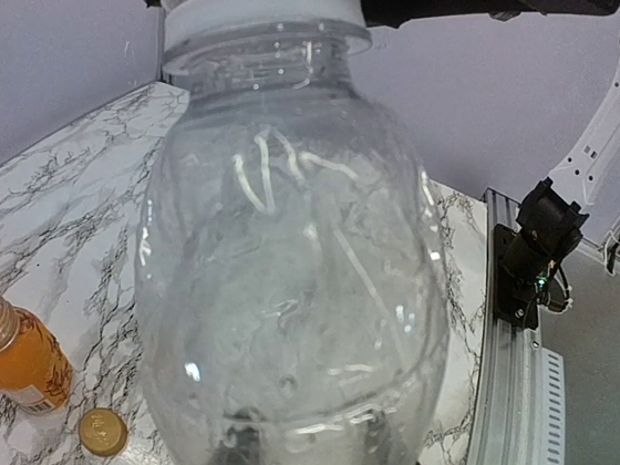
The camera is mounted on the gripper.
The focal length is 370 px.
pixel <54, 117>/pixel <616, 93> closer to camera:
pixel <616, 93>
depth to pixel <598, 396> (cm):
35
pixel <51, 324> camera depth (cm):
29
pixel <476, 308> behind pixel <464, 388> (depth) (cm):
8
